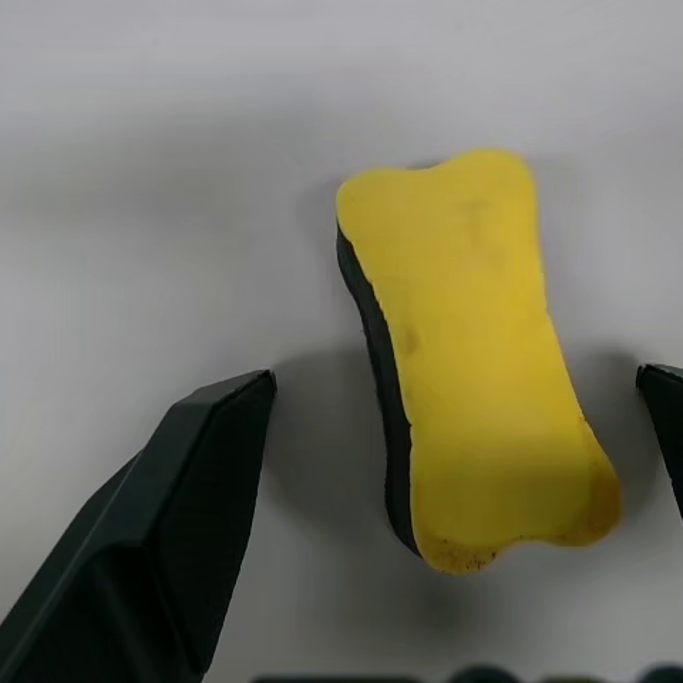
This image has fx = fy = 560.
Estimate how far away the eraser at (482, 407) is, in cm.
9.6
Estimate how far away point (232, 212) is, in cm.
11.6
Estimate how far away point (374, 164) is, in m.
0.12
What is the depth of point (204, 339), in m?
0.11
